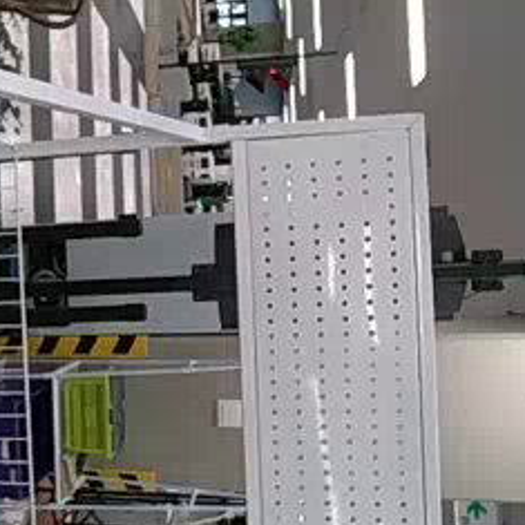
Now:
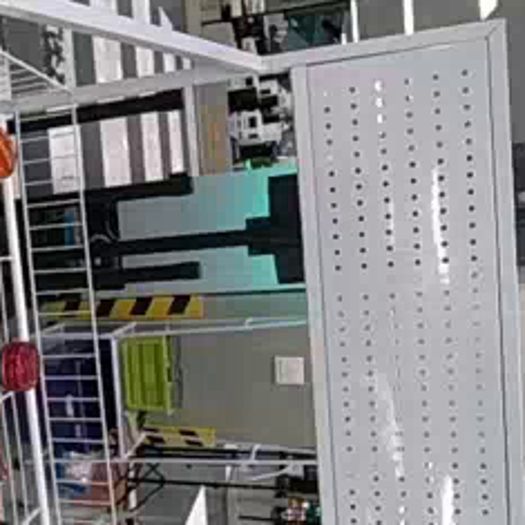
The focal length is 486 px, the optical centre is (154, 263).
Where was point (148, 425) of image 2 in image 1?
[88, 469]
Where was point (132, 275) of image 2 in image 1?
[78, 315]
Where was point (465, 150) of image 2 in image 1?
[389, 229]
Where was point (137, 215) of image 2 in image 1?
[85, 254]
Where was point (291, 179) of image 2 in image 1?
[234, 231]
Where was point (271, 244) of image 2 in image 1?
[216, 291]
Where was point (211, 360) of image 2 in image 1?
[153, 402]
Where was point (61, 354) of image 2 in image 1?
[0, 391]
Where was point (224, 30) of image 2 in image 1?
[180, 74]
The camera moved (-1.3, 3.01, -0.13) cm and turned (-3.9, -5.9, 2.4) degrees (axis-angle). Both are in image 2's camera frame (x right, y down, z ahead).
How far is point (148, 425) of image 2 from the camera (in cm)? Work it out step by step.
In image 1: (88, 469)
Lens distortion: small
With the camera's turn undone = (88, 469) rotated by (3.9, 5.9, -2.4) degrees = (147, 431)
Parallax in y = 431 − 425 = 6 px, too small to triangulate
Depth ≈ 229.3 cm
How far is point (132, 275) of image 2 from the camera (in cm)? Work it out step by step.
In image 1: (78, 315)
Lens distortion: small
With the camera's turn undone = (78, 315) rotated by (3.9, 5.9, -2.4) degrees = (130, 283)
Parallax in y = 283 − 275 = 8 px, too small to triangulate
Depth ≈ 180.4 cm
